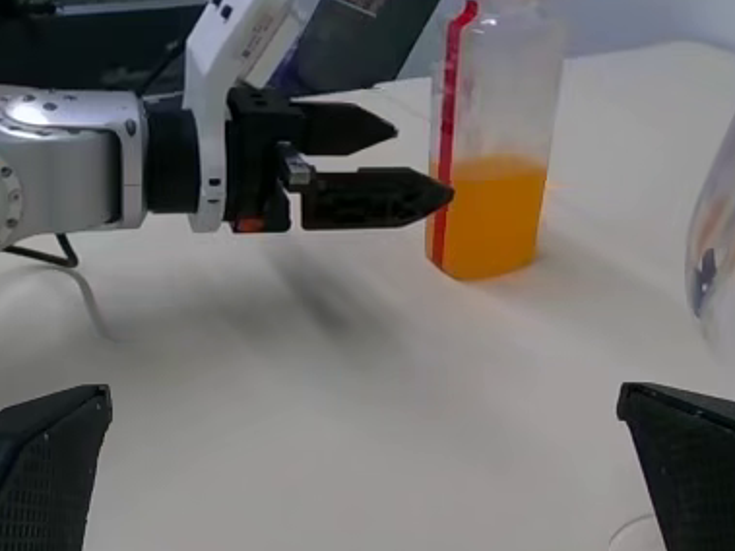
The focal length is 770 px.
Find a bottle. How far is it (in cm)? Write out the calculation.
Position in the image: (497, 111)
Opposite edges: (430, 108), (553, 126)
Size in pixels = sqrt((553 - 430)**2 + (126 - 108)**2) = 124 px
Real size ~ 6.5 cm
Distance from the camera = focal length * real size / size in pixels = 770 * 6.5 / 124 = 40.4 cm
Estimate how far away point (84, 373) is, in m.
0.37
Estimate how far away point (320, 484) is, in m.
0.30
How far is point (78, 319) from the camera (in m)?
0.42
